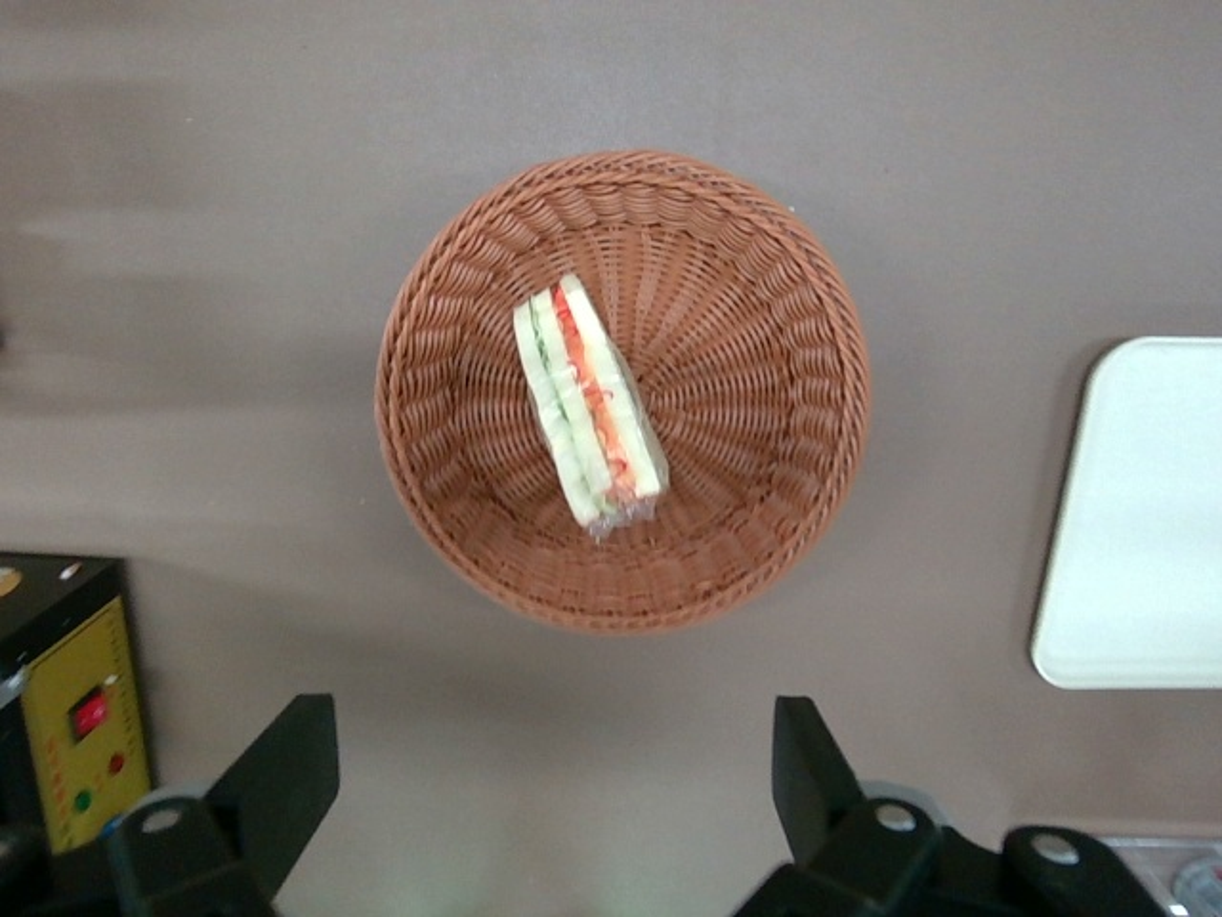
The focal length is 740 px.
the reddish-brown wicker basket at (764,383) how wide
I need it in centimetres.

The reddish-brown wicker basket at (764,383): about 29.1 centimetres.

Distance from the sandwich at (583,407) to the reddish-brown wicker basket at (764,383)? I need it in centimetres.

approx 14.2 centimetres

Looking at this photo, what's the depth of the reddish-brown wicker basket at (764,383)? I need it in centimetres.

Approximately 48.0 centimetres.

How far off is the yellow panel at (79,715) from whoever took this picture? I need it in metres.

Maybe 0.474 metres.

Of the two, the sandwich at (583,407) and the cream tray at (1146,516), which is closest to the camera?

The closer one is the sandwich.

